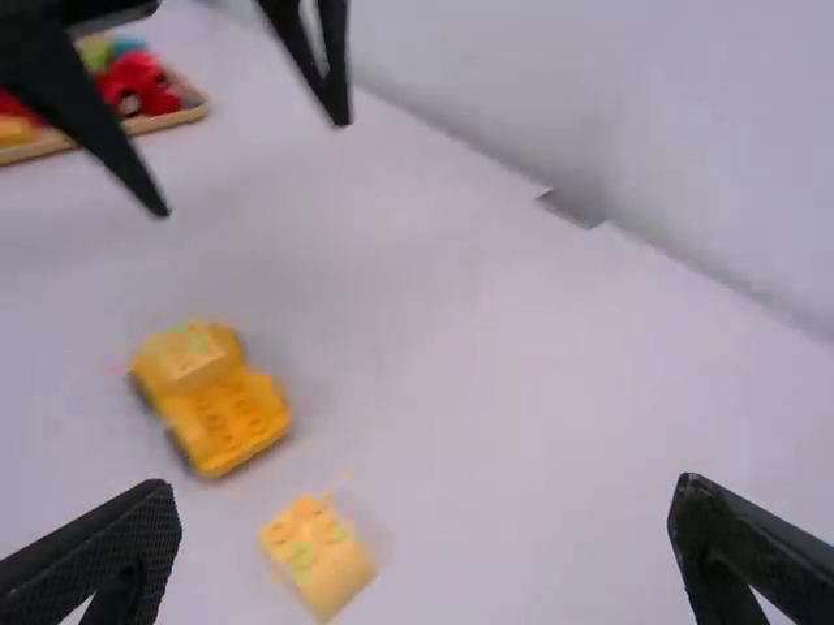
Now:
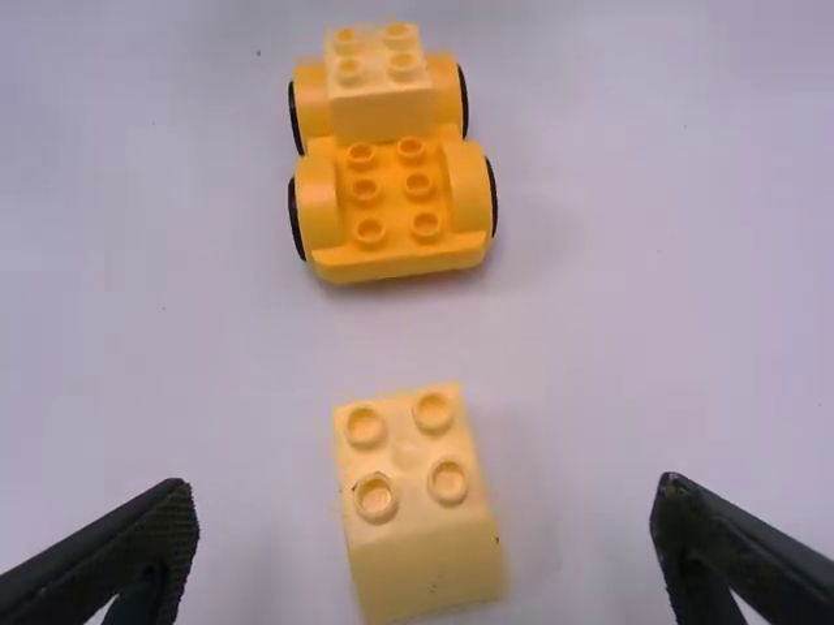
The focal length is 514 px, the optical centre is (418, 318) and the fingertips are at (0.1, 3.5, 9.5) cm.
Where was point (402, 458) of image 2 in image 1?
[305, 535]
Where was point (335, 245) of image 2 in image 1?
[213, 456]
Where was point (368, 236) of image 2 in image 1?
[229, 444]
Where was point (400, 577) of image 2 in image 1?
[329, 587]
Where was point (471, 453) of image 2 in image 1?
[336, 516]
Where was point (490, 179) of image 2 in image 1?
[275, 384]
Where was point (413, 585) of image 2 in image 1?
[335, 589]
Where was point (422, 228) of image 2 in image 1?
[254, 427]
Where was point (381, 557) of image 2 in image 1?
[317, 582]
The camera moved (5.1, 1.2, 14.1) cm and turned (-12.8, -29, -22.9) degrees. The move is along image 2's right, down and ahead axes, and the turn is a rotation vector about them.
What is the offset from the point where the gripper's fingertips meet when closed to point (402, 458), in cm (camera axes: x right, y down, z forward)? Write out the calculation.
In image 1: (305, 535)
Lens distortion: small
Corrected for the turn = (305, 535) rotated by (12.8, 29, 22.9) degrees = (515, 403)
Parallax in x = 515 − 402 = 113 px
Pixels from centre = 515 − 418 = 97 px
Depth = (focal length × move right − pixels from centre × move ahead) ÷ parallax = (514 × 5.1 − 97 × 14.1) ÷ 113 = (2621.4 − 1367.7) ÷ 113 = 1253.7 ÷ 113 = 11.1 cm
Right of the camera = (x − centre x) × depth ÷ focal length = (402 − 418) × 11.1 ÷ 514 = -0.3 cm
Down from the camera = (y − centre y) × depth ÷ focal length = (458 − 318) × 11.1 ÷ 514 = 3.0 cm
From the fingertips = (right, down, depth) − fingertips = (-0.3, 3.0, 11.1) − (0.1, 3.5, 9.5) = (-0.4, -0.5, 1.6) cm
If I closed now, would that point be between the fingertips? no
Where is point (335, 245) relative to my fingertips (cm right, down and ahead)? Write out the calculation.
In image 1: (213, 456)
Lens distortion: small
Corrected for the turn = (213, 456) rotated by (12.8, 29, 22.9) degrees = (468, 301)
Parallax in x = 468 − 335 = 133 px
Pixels from centre = 468 − 418 = 50 px
Depth = (focal length × move right − pixels from centre × move ahead) ÷ parallax = (514 × 5.1 − 50 × 14.1) ÷ 133 = (2621.4 − 705) ÷ 133 = 1916.4 ÷ 133 = 14.4 cm
Right of the camera = (x − centre x) × depth ÷ focal length = (335 − 418) × 14.4 ÷ 514 = -2.3 cm
Down from the camera = (y − centre y) × depth ÷ focal length = (245 − 318) × 14.4 ÷ 514 = -2.0 cm
From the fingertips = (right, down, depth) − fingertips = (-2.3, -2.0, 14.4) − (0.1, 3.5, 9.5) = (-2.4, -5.5, 4.9) cm
If I closed now, would that point be between the fingertips? no
